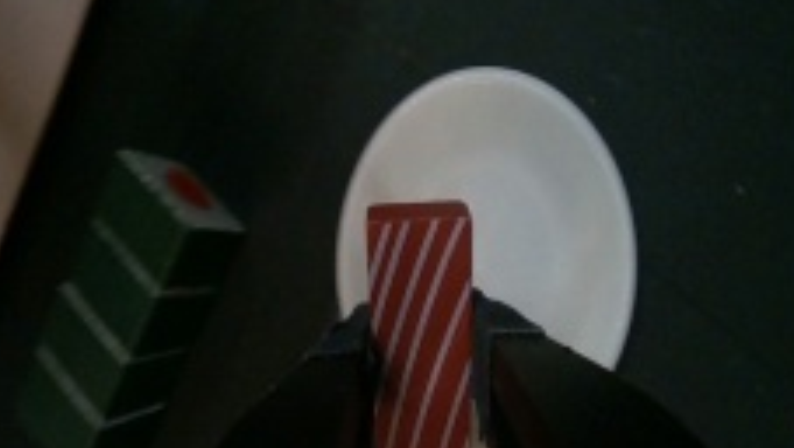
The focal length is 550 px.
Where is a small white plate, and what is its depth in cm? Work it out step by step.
Location: (547, 194)
Opposite edges: (355, 177), (630, 232)
Apparent size = sqrt((630 - 355)**2 + (232 - 177)**2) = 280 px
True size ~ 9.5 cm
Depth = focal length * true size / apparent size = 550 * 9.5 / 280 = 18.7 cm
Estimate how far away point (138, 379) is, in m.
0.21
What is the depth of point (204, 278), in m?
0.22
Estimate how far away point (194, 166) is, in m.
0.24
